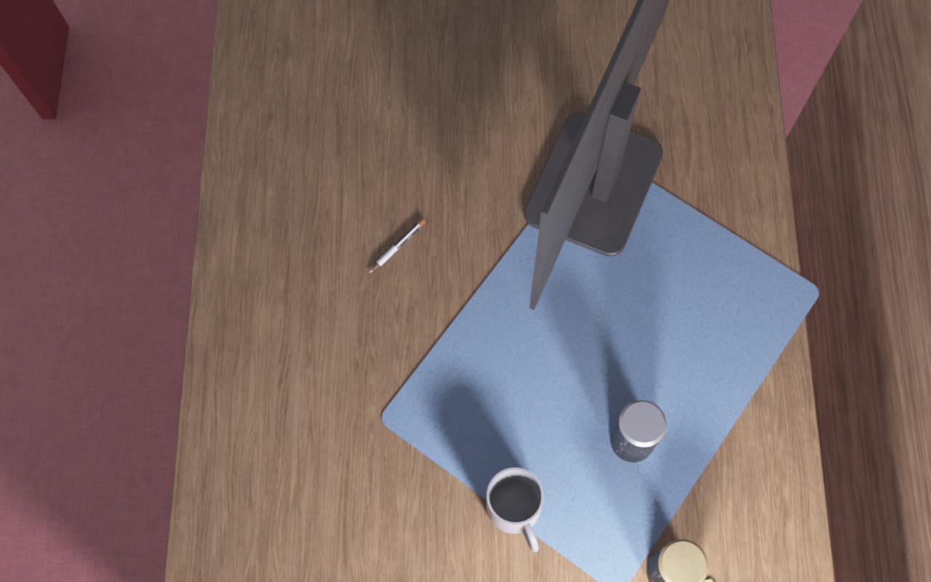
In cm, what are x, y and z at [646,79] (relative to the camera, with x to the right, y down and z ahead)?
(30.5, -35.5, 184.9)

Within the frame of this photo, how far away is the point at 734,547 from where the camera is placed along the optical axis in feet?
5.202

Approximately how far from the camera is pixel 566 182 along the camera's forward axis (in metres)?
1.327

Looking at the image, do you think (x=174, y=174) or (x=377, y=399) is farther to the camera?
(x=174, y=174)

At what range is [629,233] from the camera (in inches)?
68.57

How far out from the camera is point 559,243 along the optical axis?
1562 mm

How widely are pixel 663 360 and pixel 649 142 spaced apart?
1.200ft

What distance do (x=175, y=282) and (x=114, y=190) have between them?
1.007 ft

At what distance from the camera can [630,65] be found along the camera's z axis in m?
1.543

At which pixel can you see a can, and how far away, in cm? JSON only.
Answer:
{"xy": [638, 431], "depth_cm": 151.9}

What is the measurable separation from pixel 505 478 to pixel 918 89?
0.882 metres

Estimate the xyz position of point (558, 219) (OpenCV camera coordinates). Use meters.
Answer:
(0.120, -0.092, 1.419)

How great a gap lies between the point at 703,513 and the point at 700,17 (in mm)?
845

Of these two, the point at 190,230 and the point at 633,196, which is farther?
the point at 190,230

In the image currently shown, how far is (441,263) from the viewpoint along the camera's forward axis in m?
1.741

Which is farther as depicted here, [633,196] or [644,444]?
[633,196]

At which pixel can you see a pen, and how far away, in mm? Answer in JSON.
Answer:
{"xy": [398, 244], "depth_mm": 1744}

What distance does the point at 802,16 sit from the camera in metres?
2.935

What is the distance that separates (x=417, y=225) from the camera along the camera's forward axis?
5.755 feet
